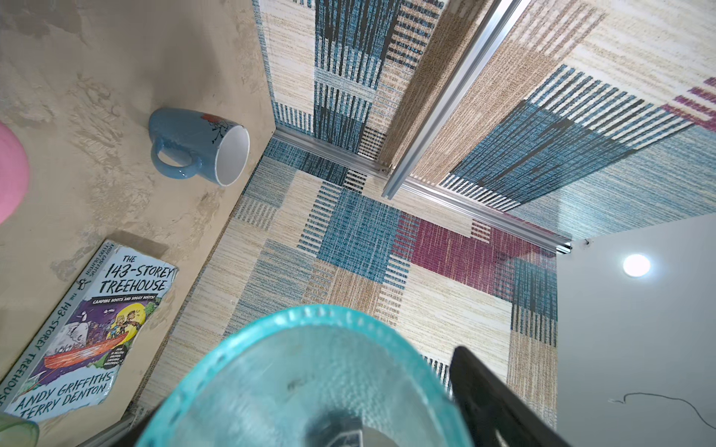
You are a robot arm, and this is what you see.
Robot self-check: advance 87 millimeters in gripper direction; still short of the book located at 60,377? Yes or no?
yes
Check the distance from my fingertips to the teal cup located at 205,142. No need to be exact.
Estimated at 30 centimeters.
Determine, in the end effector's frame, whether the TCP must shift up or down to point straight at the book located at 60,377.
In the gripper's frame, the vertical direction toward the book located at 60,377 is down.
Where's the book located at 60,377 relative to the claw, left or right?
Left, I think.
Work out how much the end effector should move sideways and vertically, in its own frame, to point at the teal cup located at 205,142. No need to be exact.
You'd move 17 centimeters to the left and 3 centimeters up.
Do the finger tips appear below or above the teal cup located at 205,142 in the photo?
The finger tips appear below the teal cup located at 205,142 in the photo.
